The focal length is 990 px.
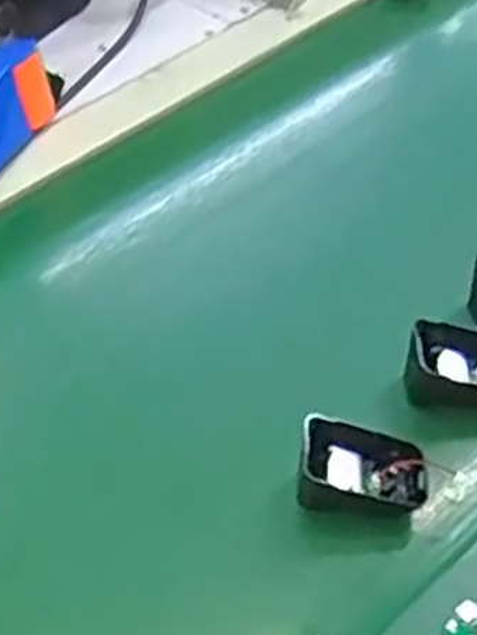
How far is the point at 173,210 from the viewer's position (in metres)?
0.717

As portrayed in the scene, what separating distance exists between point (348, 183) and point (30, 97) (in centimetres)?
25.9

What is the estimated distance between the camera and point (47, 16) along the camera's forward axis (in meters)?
0.906

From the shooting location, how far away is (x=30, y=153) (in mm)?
763

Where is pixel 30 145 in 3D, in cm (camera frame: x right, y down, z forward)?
(-16.4, -13.6, 76.5)

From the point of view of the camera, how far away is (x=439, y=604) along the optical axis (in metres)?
0.504

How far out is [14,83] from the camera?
0.724 meters

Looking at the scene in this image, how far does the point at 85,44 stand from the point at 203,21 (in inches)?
4.24

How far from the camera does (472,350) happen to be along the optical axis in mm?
608

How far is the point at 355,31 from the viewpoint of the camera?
0.929 metres

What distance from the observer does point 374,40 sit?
0.943 meters

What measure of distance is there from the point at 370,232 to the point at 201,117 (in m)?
0.164

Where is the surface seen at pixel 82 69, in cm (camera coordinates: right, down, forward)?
(-13.6, -21.6, 85.1)

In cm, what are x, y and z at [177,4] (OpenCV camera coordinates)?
(-5.7, -28.9, 91.3)

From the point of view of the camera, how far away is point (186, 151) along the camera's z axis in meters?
0.766

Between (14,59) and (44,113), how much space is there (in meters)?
0.053
